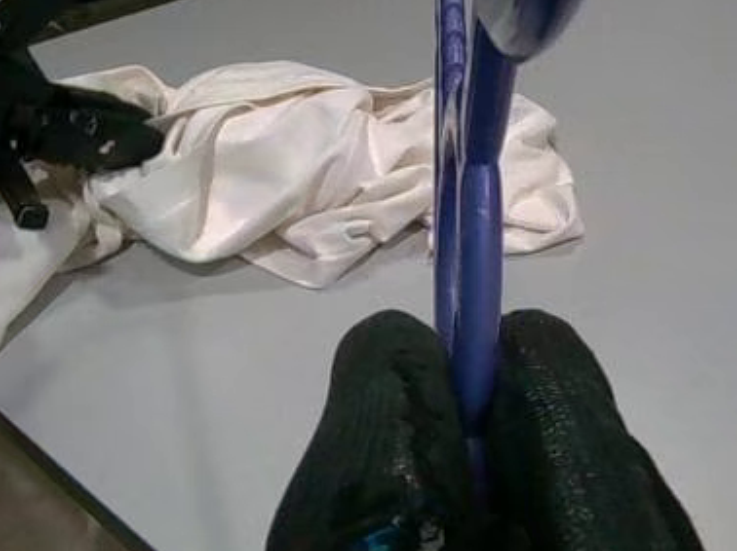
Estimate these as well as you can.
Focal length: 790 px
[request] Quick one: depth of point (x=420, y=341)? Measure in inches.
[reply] 3.1 inches
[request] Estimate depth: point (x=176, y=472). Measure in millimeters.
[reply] 273 millimeters
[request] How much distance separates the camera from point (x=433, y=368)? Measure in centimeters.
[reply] 7.6 centimeters
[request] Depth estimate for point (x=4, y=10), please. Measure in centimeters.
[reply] 31.1 centimeters
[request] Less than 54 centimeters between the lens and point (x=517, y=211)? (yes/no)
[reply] Yes
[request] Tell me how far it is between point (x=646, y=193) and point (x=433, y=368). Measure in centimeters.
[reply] 34.2 centimeters
